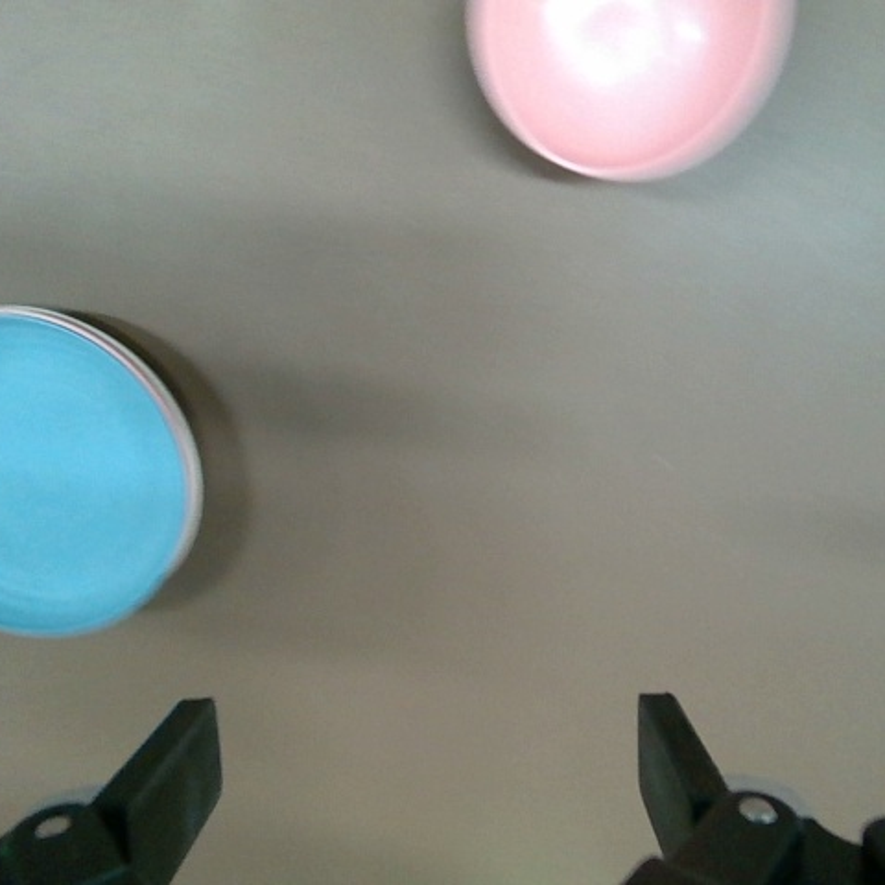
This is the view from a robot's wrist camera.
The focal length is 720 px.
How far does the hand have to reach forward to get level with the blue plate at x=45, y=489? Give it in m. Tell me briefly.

Looks like 0.286 m.

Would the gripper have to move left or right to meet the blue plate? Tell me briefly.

Left, I think.

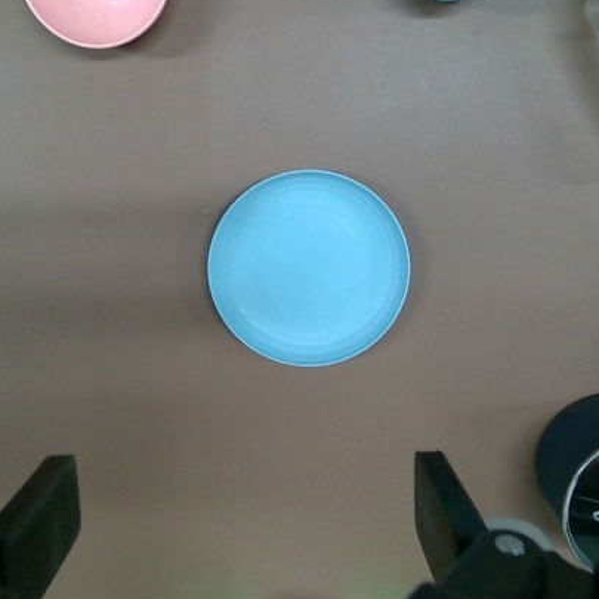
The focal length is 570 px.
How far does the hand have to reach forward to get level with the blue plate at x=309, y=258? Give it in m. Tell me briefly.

Looks like 0.418 m.

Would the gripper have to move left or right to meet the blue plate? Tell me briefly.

Right, I think.

